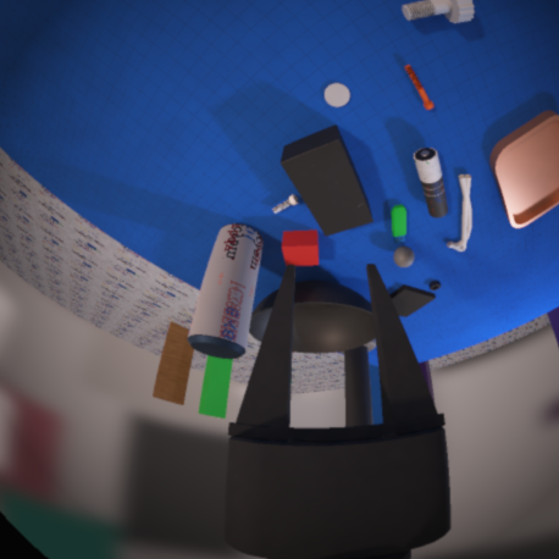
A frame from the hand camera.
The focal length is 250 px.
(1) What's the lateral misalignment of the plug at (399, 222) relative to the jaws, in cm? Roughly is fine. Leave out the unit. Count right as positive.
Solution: 8
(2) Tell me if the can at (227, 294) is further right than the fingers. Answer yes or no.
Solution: no
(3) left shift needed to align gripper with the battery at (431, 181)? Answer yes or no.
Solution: no
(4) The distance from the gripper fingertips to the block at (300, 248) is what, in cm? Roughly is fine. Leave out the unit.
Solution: 12
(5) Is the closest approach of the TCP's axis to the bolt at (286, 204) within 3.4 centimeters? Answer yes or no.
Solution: no
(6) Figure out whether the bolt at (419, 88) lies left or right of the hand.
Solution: right
